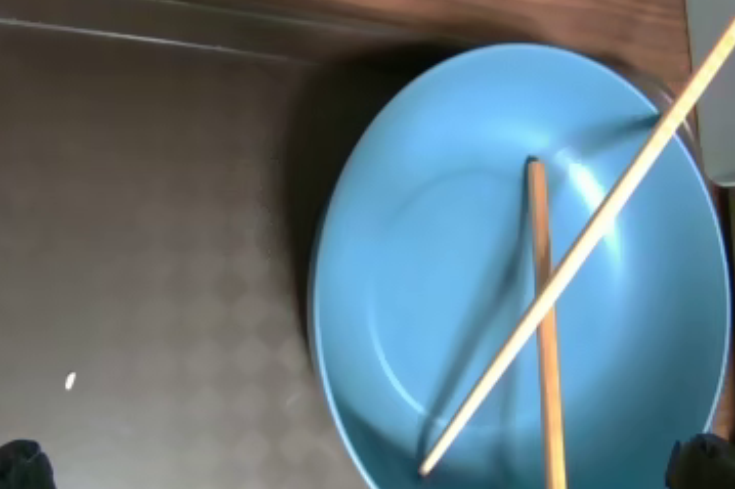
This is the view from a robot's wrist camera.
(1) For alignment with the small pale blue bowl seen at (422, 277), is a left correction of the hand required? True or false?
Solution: false
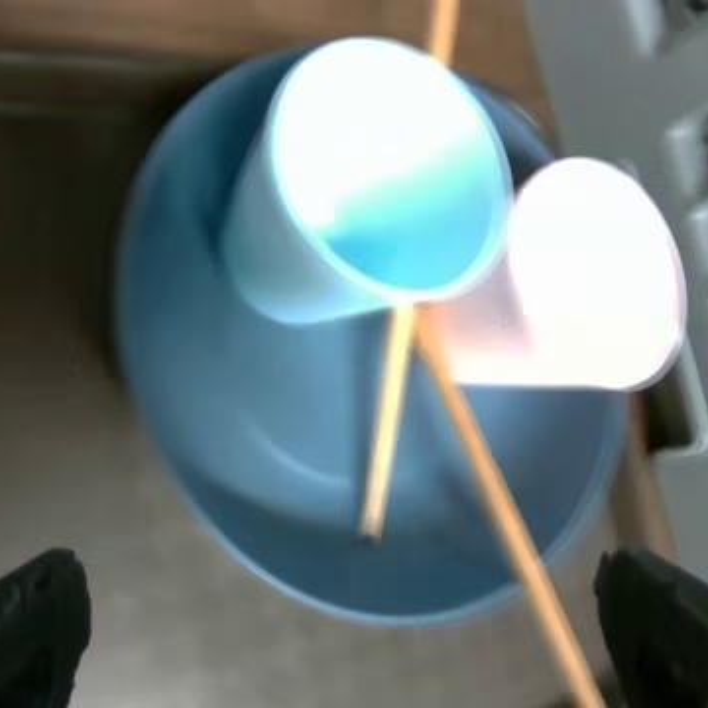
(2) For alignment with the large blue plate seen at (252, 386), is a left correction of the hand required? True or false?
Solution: true
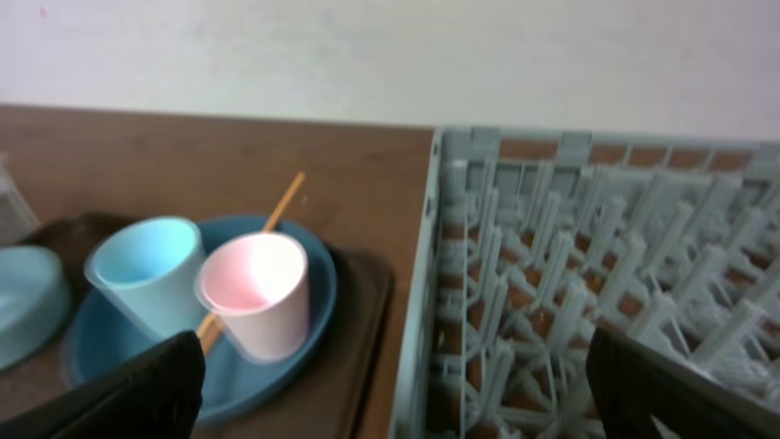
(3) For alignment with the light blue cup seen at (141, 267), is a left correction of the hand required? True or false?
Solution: true
